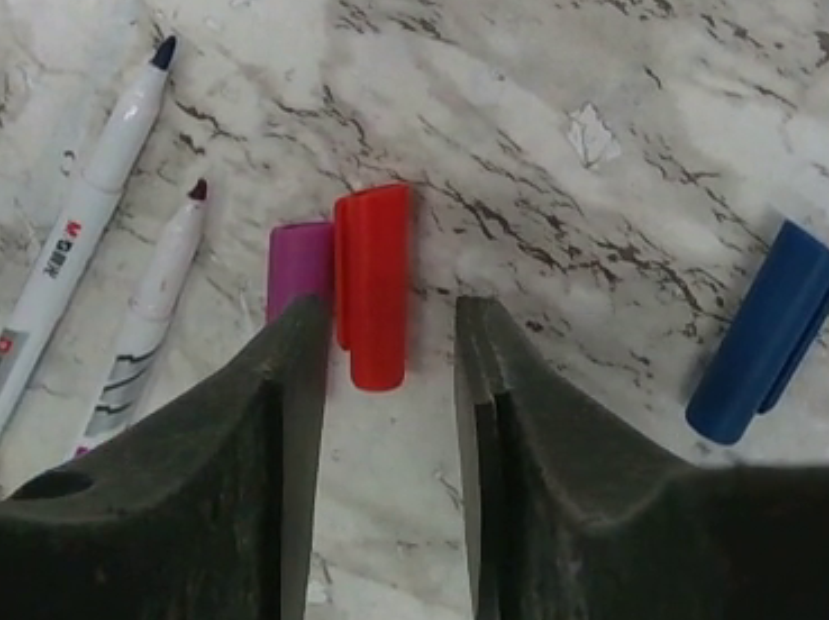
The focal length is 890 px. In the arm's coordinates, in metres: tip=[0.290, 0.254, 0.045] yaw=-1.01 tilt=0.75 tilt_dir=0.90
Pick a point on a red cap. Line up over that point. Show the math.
Red cap: pixel (374, 219)
Spot straight below the gripper: (437, 268)
Error right in the picture ≈ -0.010 m
Error up in the picture ≈ 0.011 m
Picture right, in the arm's axes = (cos(yaw), sin(yaw)) = (cos(-1.01), sin(-1.01)) = (0.532, -0.847)
Picture up, in the arm's axes = (-sin(yaw), cos(yaw)) = (0.847, 0.532)
Move = error right * picture right + error up * picture up = -0.010 * (0.532, -0.847) + 0.011 * (0.847, 0.532) = (0.004, 0.014) m
Goal = tip + move = (0.290, 0.254) + (0.004, 0.014) = (0.294, 0.268) m
Length of the move = sqrt(0.004^2 + 0.014^2) = 0.015 m
Lined up before the move (within 0.02 m)? 0.015 < 0.02, so yes
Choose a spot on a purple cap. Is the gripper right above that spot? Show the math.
Purple cap: pixel (299, 248)
Spot straight below the gripper: (437, 268)
Error right in the picture ≈ -0.026 m
Error up in the picture ≈ 0.004 m
Picture right, in the arm's axes = (cos(yaw), sin(yaw)) = (cos(-1.01), sin(-1.01)) = (0.532, -0.847)
Picture up, in the arm's axes = (-sin(yaw), cos(yaw)) = (0.847, 0.532)
Move = error right * picture right + error up * picture up = -0.026 * (0.532, -0.847) + 0.004 * (0.847, 0.532) = (-0.010, 0.024) m
Goal = tip + move = (0.290, 0.254) + (-0.010, 0.024) = (0.280, 0.278) m
Length of the move = sqrt((-0.010)^2 + 0.024^2) = 0.026 m
Lined up (within 0.02 m)? 0.026 >= 0.02, so no
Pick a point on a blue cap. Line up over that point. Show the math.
Blue cap: pixel (794, 293)
Spot straight below the gripper: (437, 268)
Error right in the picture ≈ 0.065 m
Error up in the picture ≈ 0.003 m
Picture right, in the arm's axes = (cos(yaw), sin(yaw)) = (cos(-1.01), sin(-1.01)) = (0.532, -0.847)
Picture up, in the arm's axes = (-sin(yaw), cos(yaw)) = (0.847, 0.532)
Move = error right * picture right + error up * picture up = 0.065 * (0.532, -0.847) + 0.003 * (0.847, 0.532) = (0.037, -0.053) m
Goal = tip + move = (0.290, 0.254) + (0.037, -0.053) = (0.327, 0.201) m
Length of the move = sqrt(0.037^2 + (-0.053)^2) = 0.065 m
Lined up before the move (within 0.02 m)? 0.065 >= 0.02, so no
